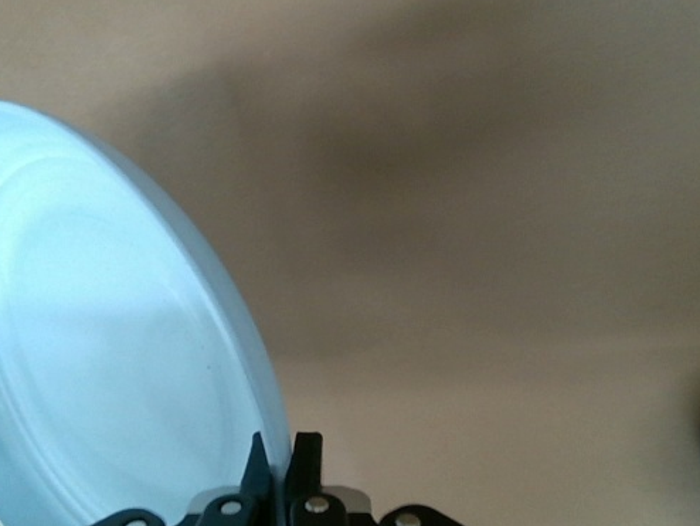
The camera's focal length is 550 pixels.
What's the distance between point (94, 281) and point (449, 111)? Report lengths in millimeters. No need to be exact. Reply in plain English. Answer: Taking depth into account, point (94, 281) and point (449, 111) are 199 mm apart.
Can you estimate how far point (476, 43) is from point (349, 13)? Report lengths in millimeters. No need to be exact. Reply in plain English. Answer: The real-world distance between point (349, 13) and point (476, 43) is approximately 68 mm.
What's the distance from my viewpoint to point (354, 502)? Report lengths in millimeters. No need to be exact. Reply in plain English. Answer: Measured from the camera, point (354, 502) is 139 mm away.
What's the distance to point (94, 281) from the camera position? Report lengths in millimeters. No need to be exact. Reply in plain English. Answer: In this image, the depth of point (94, 281) is roughly 194 mm.
